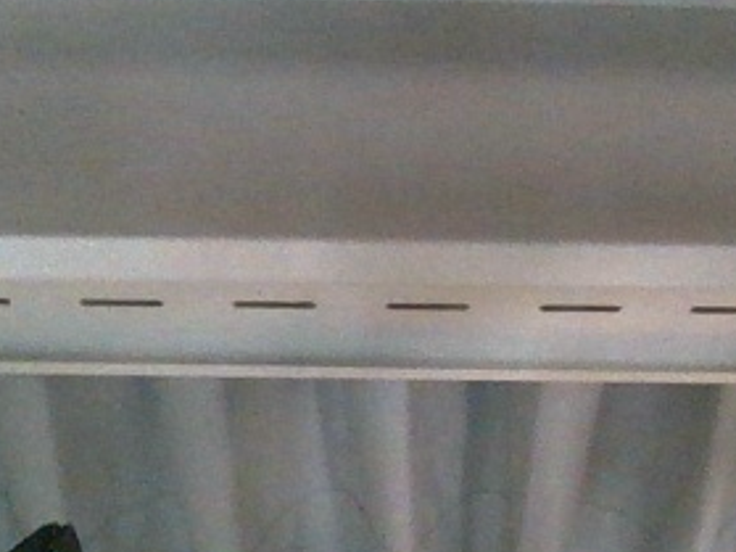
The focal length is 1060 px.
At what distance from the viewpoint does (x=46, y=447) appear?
74.2 centimetres

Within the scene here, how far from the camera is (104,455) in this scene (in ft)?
2.50

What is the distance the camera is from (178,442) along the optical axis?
28.16 inches

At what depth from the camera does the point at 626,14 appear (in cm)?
57.4

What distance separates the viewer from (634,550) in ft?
2.61
